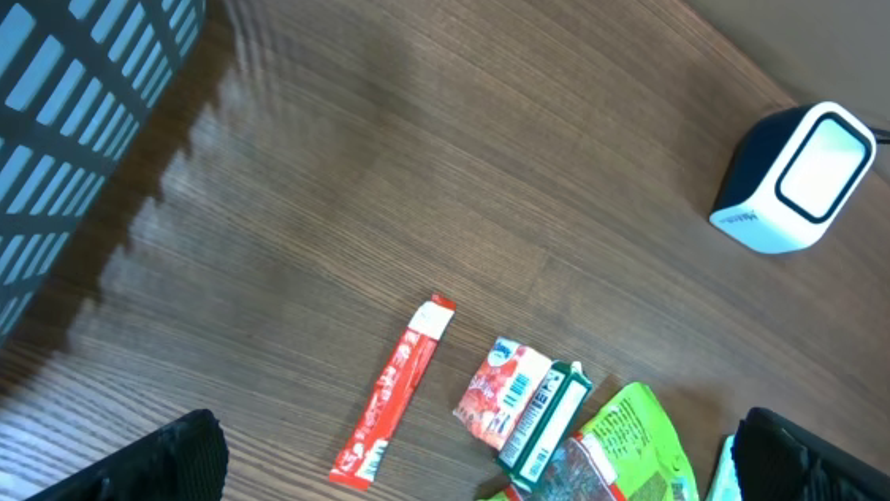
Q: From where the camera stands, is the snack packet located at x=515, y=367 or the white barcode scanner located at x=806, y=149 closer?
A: The snack packet.
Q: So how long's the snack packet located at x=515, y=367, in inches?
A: 2.8 inches.
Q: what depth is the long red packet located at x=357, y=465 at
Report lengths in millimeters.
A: 373 millimeters.
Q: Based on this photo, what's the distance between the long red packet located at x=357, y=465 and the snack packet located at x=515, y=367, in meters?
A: 0.136 meters.
